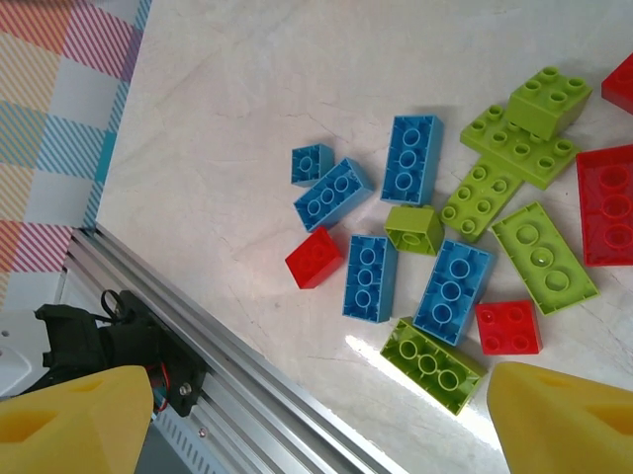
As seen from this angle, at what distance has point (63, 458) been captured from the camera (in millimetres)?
63

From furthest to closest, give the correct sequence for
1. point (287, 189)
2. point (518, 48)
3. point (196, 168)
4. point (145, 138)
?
point (145, 138) > point (196, 168) > point (287, 189) > point (518, 48)

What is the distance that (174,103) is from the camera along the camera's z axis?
1.667 feet

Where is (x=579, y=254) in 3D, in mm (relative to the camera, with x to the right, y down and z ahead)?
(160, 10, 231)

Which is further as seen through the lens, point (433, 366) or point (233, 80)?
point (233, 80)

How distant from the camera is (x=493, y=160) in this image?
0.829 ft

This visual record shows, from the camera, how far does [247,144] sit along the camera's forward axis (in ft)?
1.364

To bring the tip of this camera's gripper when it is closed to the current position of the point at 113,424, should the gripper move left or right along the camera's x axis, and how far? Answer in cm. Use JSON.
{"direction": "left", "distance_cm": 4.1}

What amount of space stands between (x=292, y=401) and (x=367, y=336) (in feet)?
0.345

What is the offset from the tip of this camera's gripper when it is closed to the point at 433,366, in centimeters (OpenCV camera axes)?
(8.2, 5.3, 17.1)

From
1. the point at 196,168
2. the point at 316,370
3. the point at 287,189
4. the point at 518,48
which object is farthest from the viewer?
the point at 196,168

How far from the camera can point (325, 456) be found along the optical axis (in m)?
0.331

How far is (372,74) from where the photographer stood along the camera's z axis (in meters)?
0.329

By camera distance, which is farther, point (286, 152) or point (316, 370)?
point (286, 152)

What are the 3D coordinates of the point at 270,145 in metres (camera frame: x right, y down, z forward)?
(-0.042, -0.094, 0.395)

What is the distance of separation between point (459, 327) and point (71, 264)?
64.8cm

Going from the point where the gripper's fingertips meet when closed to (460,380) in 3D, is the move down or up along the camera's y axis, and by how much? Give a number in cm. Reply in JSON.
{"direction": "down", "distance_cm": 5.6}

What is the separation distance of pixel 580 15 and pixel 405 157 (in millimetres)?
135

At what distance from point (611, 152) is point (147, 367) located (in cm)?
46.6

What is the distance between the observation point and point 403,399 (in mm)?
290

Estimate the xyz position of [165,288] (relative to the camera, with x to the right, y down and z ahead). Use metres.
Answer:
(-0.184, 0.063, 0.487)

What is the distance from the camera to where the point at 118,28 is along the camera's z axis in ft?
1.993

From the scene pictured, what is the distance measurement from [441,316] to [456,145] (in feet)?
0.404

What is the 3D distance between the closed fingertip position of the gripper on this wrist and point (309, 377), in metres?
0.266

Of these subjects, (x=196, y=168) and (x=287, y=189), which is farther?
(x=196, y=168)

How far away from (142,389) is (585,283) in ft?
0.773

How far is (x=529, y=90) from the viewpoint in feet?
0.733
